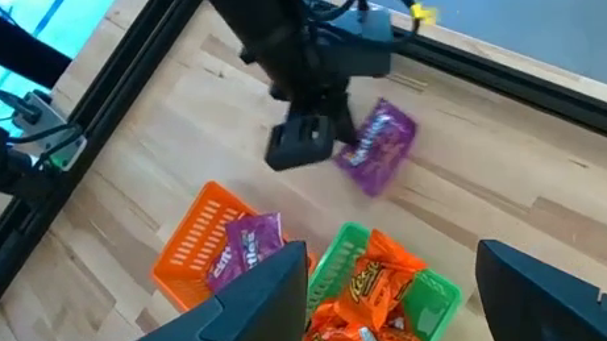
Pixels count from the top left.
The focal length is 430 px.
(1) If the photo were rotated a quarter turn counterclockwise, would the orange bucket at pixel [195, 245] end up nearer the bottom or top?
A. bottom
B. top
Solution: A
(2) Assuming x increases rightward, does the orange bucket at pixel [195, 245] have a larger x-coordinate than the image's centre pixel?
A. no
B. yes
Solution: A
